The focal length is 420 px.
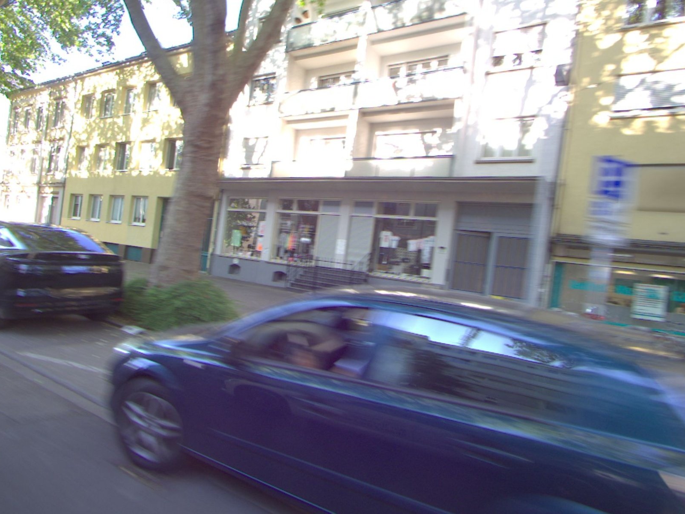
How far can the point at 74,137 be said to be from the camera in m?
30.8

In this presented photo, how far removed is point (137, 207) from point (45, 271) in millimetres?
22949

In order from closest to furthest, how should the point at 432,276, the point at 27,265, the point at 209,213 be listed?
the point at 27,265, the point at 209,213, the point at 432,276

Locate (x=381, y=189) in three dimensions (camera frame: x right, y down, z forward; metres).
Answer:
(1.53, -2.57, 16.81)

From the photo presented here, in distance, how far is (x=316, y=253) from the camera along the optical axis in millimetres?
18808

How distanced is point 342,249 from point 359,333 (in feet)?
46.3

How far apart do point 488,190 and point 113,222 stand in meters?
24.2

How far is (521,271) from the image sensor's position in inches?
577

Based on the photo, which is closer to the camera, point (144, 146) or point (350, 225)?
point (350, 225)

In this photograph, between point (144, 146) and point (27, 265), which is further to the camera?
point (144, 146)

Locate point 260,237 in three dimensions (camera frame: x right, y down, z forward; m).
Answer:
(-4.10, -0.90, 20.88)

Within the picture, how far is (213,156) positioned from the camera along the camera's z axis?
8079mm

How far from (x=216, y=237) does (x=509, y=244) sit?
1458 centimetres

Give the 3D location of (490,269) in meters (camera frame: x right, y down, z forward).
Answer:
(5.24, 0.42, 15.11)

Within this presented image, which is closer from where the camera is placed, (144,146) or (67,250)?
(67,250)

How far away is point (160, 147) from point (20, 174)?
19660 millimetres

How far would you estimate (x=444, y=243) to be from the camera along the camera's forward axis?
15.8 m

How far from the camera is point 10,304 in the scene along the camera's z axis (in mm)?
5689

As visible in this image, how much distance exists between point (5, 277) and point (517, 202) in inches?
550

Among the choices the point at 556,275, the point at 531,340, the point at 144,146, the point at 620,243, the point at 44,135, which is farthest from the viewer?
the point at 44,135

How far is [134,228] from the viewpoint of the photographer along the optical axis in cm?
2601

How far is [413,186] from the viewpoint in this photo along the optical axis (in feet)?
51.5

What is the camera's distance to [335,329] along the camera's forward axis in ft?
12.9
